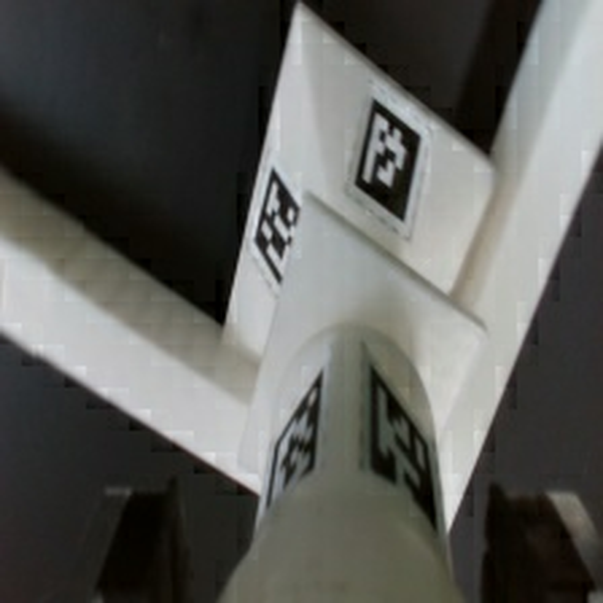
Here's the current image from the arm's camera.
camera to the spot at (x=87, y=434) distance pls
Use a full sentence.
From the viewpoint of this photo, the spot at (x=87, y=434) is 21.0 centimetres away.
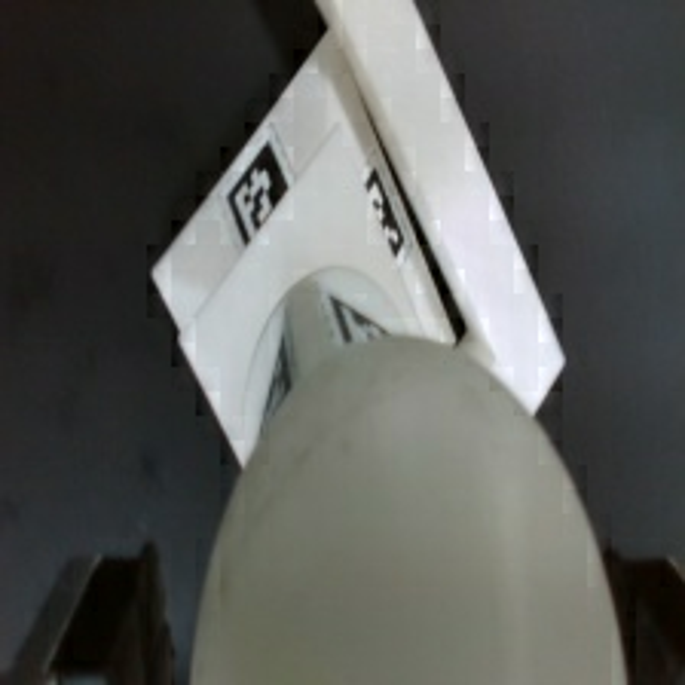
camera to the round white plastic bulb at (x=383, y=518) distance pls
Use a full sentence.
From the viewpoint of this photo, the round white plastic bulb at (x=383, y=518) is 5.6 centimetres away.
